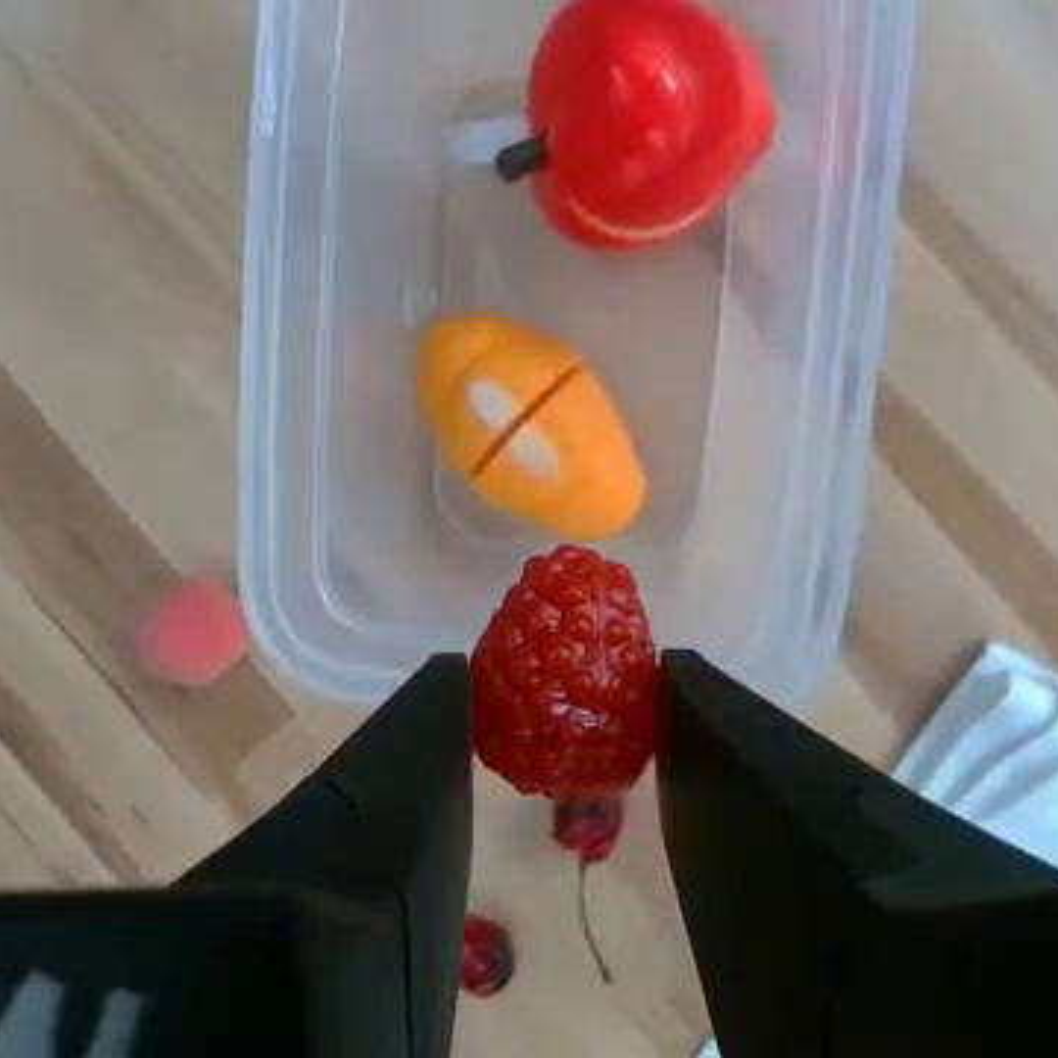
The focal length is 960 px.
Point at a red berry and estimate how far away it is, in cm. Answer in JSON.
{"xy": [565, 662], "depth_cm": 9.9}
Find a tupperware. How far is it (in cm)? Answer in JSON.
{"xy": [721, 321], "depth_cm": 26.0}
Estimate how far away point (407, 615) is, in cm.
28.5
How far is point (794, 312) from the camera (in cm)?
25.7
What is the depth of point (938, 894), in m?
0.056
